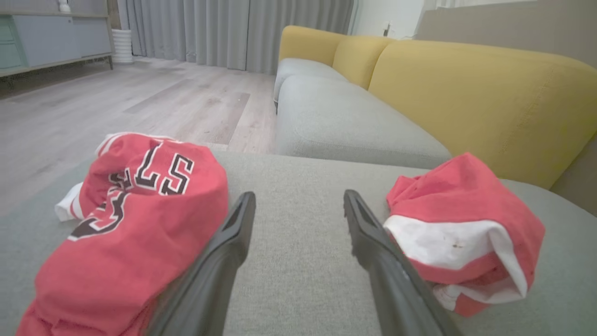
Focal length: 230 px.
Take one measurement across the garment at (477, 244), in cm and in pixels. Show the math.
Actual size ≈ 13.6 cm
Endpoints: (425, 174), (518, 299)
Apparent size = sqrt((518 - 425)^2 + (299 - 174)^2) = 156 px
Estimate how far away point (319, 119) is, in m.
0.750
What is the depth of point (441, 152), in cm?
74.1
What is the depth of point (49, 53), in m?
1.595
